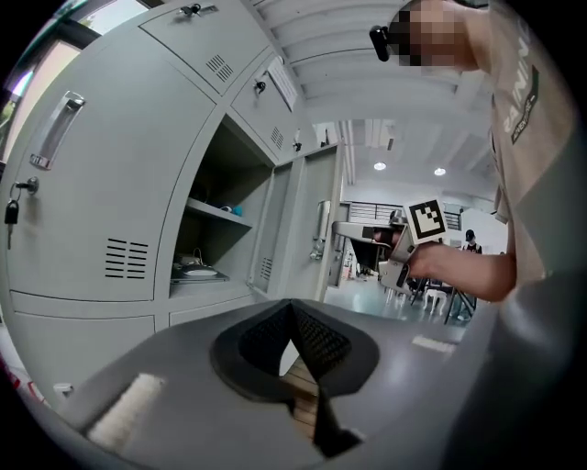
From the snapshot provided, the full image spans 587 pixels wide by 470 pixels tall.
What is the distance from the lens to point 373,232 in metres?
0.214

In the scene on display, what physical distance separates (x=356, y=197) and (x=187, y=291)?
24.653 feet

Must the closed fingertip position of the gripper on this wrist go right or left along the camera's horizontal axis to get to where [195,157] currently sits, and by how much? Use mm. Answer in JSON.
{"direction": "left", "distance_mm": 194}

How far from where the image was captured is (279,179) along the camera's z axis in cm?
44.9

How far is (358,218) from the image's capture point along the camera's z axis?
21.289 feet

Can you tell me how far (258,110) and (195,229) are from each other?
552 millimetres

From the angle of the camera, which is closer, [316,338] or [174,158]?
[316,338]

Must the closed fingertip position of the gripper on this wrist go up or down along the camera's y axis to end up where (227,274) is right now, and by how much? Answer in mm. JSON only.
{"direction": "down", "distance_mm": 103}

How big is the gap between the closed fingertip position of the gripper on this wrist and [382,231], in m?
0.181

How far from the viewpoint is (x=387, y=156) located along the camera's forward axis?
4770 mm

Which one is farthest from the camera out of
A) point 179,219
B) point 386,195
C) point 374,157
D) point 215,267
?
point 386,195

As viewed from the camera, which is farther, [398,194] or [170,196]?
[398,194]

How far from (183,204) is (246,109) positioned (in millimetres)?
306

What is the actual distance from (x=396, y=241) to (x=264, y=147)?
1.415 ft

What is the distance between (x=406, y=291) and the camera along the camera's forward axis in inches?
7.27

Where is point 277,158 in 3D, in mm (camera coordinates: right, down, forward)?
(-52, -271, 462)

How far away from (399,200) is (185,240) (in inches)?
309.00

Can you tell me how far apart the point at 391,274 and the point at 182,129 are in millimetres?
445

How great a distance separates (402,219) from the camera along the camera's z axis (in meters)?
0.185

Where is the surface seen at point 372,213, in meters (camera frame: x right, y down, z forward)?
(3.982, -0.982, 6.223)

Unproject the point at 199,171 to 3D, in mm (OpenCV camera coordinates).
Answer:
(-411, -277, 519)

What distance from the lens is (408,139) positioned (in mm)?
3506

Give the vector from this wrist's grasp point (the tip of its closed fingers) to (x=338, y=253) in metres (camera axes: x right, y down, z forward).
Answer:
(0.209, 0.042, 0.508)

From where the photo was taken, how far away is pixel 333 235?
0.272m

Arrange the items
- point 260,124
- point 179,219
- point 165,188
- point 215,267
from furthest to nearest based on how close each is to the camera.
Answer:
point 215,267, point 260,124, point 179,219, point 165,188

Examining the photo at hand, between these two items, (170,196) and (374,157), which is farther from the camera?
(374,157)

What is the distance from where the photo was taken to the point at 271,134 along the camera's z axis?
413 mm
